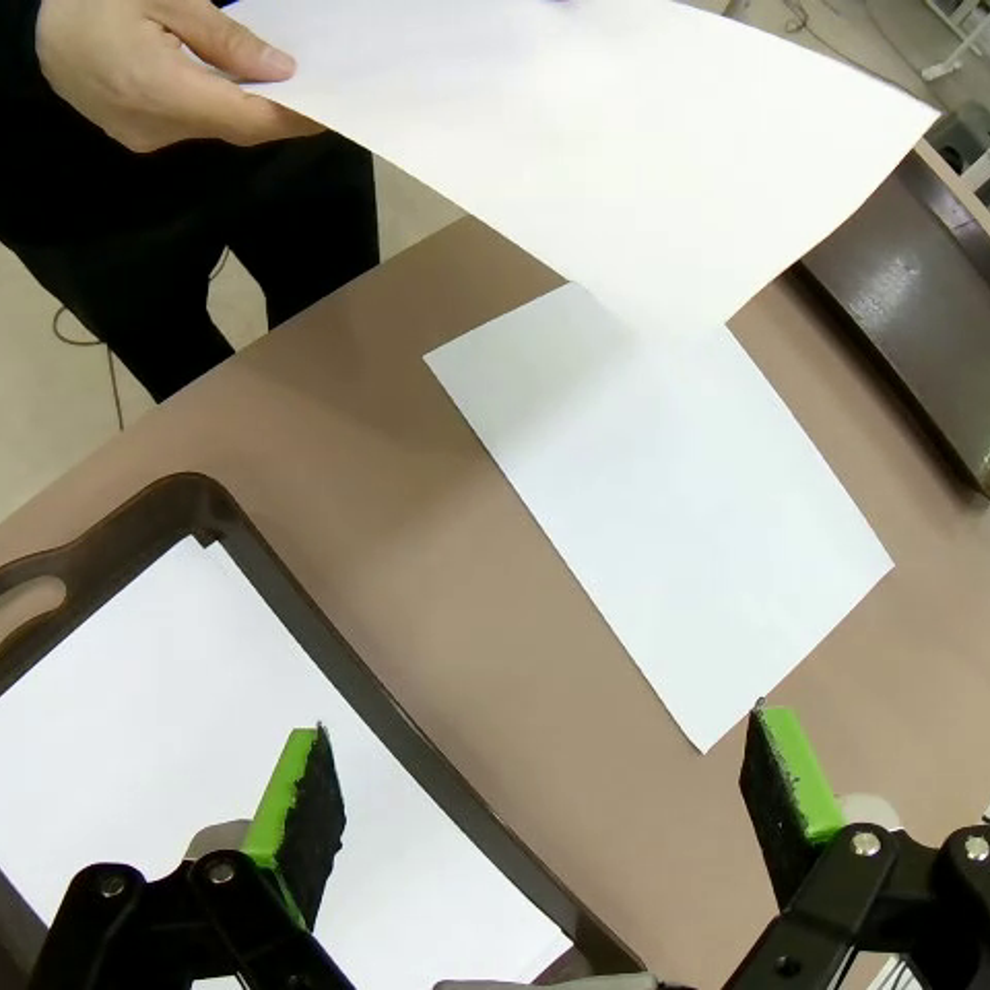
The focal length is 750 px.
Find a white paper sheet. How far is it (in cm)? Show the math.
Pixel: (648, 444)
Edges: (545, 296), (800, 661)
Size in pixels = √((800 - 545)² + (661 - 296)²) = 445 px
True size ≈ 29.6 cm
Distance = focal length · true size / size in pixels = 750 · 29.6 / 445 = 49.9 cm
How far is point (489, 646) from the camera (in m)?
0.409
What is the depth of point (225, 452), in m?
0.404
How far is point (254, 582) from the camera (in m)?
0.380
